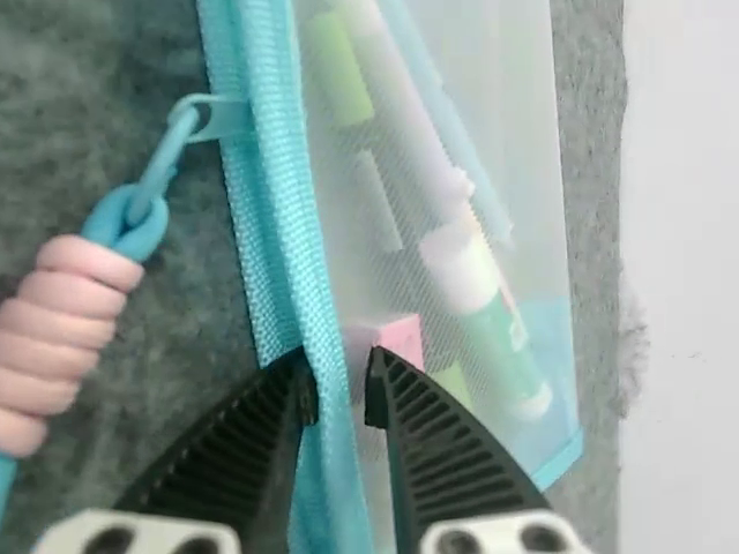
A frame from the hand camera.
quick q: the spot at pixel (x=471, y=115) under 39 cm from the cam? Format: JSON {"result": true}
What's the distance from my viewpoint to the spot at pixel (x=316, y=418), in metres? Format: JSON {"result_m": 0.117}
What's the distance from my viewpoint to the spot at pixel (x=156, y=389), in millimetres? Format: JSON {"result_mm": 100}
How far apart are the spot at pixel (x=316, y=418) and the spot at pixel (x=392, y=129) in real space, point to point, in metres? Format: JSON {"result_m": 0.084}
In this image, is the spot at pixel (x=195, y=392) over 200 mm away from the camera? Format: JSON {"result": false}
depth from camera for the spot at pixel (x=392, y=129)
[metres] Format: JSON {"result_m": 0.151}
